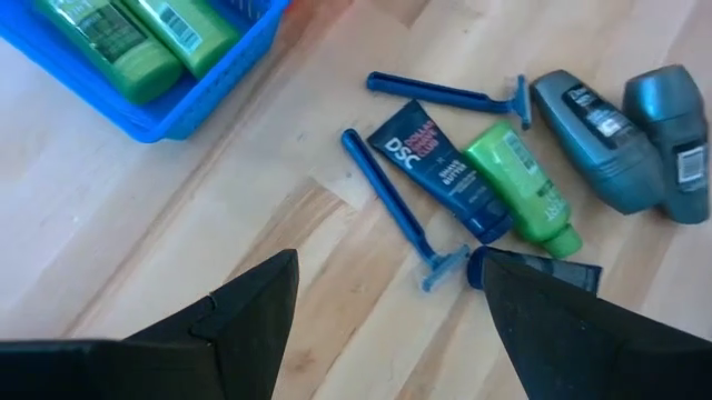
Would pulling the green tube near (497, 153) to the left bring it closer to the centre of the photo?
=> yes
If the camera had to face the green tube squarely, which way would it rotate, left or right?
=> right
